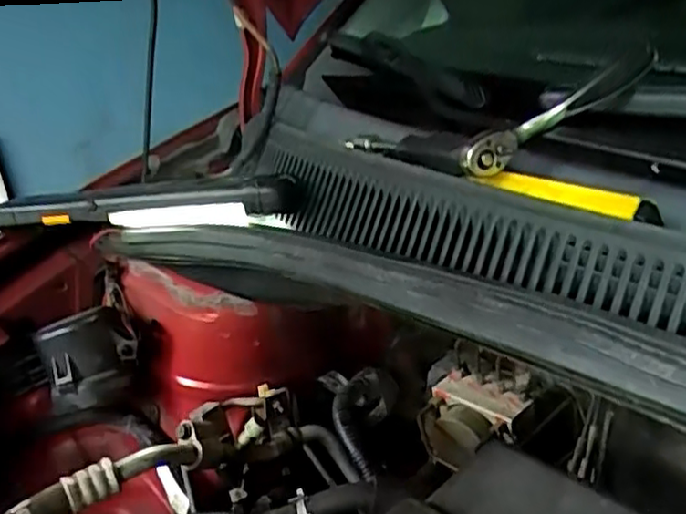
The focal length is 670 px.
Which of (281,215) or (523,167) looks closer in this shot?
(523,167)

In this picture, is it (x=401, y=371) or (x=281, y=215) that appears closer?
(x=281, y=215)

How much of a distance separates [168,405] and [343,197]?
292mm

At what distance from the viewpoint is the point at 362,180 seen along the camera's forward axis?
0.495 metres

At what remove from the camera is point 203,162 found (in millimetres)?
675

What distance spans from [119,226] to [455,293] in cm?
31.0

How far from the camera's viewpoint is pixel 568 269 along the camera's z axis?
0.371 meters

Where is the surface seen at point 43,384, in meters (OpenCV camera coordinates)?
(-0.291, 0.123, 0.654)

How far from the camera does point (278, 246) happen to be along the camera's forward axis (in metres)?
0.486

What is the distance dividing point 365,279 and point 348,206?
0.366 feet

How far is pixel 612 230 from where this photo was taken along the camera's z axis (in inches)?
14.12

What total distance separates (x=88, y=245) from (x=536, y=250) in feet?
1.309

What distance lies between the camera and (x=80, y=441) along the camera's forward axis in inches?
26.66

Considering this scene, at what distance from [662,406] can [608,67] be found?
205 millimetres

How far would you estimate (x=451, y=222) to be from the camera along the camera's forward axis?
43.3cm

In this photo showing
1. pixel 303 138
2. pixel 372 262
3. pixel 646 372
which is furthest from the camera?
pixel 303 138

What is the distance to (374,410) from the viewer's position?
2.192ft

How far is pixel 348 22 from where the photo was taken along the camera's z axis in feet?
2.366

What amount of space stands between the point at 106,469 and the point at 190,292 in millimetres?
171

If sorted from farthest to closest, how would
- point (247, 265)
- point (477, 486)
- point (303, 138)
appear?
point (303, 138) → point (247, 265) → point (477, 486)

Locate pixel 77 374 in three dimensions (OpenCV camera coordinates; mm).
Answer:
(-236, 104, 599)

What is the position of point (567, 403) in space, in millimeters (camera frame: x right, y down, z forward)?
(197, 128, 590)

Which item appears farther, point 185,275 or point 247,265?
point 185,275
